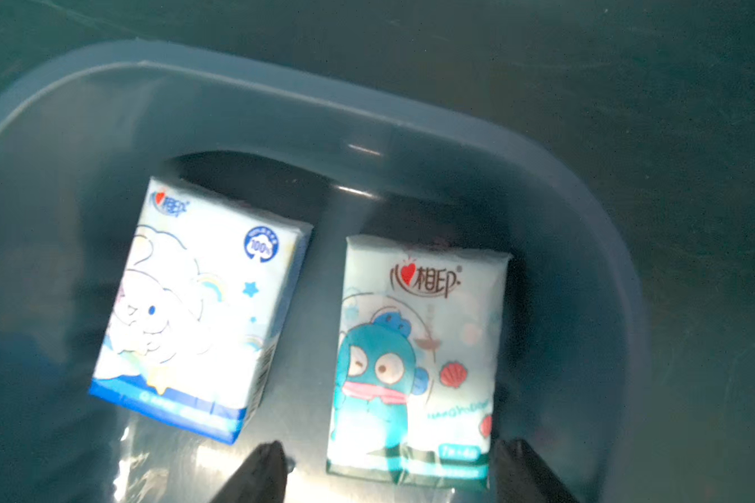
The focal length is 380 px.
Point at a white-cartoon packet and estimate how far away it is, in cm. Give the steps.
Position in the image: (198, 310)
Opposite edges: (164, 421), (233, 200)
Size in the image = sqrt((233 - 164)^2 + (421 - 200)^2) = 232 px
Actual size ≈ 7.0 cm
Depth = focal length * actual size / size in the image = 380 * 7.0 / 232 = 11.5 cm
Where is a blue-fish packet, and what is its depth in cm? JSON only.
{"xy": [417, 362], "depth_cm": 11.7}
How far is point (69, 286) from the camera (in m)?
0.114
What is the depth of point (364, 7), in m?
0.145
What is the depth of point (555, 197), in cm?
8.8
